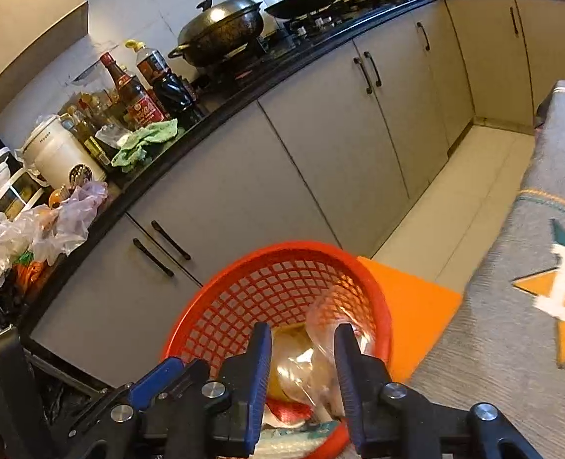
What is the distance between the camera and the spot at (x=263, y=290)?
0.301 m
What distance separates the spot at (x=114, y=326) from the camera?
0.615 m
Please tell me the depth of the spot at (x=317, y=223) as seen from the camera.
0.900 m
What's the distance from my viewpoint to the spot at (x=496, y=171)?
1.096 m
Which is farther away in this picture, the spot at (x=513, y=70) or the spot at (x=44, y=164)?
the spot at (x=513, y=70)
